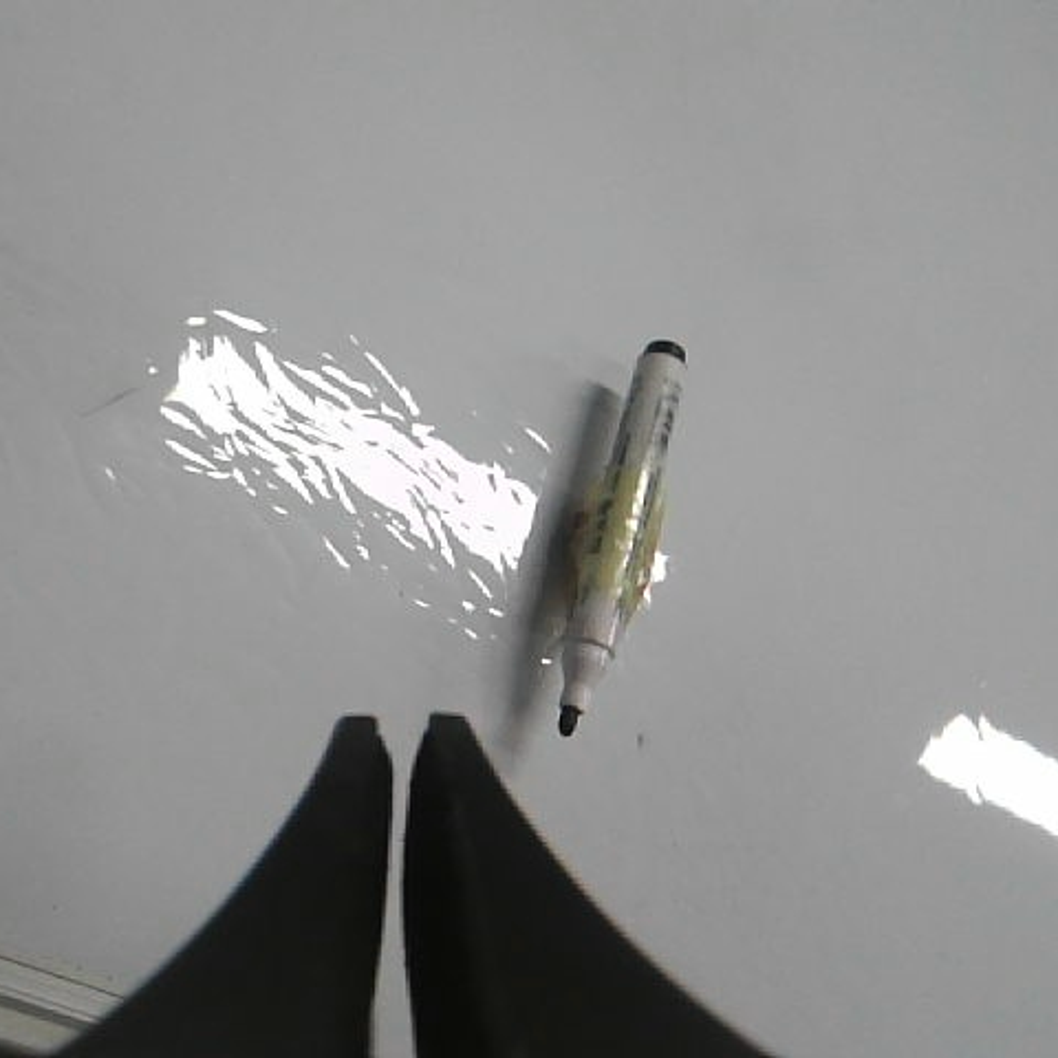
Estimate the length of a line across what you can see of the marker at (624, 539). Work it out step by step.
Actual size ~ 2.3 cm
Edge pixels: (578, 530), (656, 546)
Apparent size = sqrt((656 - 578)**2 + (546 - 530)**2) = 80 px
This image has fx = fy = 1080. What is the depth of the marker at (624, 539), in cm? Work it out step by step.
Distance from the camera = focal length * actual size / apparent size = 1080 * 2.3 / 80 = 31.1 cm
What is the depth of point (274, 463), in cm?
27.4
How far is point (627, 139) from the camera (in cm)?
36.6
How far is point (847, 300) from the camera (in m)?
0.39
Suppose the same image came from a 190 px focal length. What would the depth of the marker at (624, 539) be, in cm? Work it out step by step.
Distance from the camera = focal length * actual size / apparent size = 190 * 2.3 / 80 = 5.5 cm
